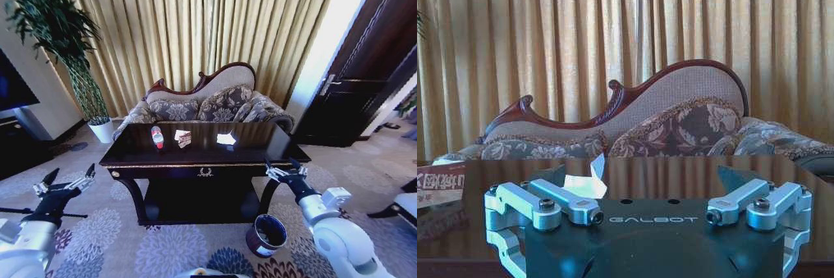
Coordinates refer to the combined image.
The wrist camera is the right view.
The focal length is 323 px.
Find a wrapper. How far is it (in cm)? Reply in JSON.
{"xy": [429, 182], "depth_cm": 55.6}
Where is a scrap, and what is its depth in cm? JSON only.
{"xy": [587, 182], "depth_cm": 60.2}
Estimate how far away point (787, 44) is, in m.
2.457
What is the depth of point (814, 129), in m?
2.491
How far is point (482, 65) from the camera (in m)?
2.575
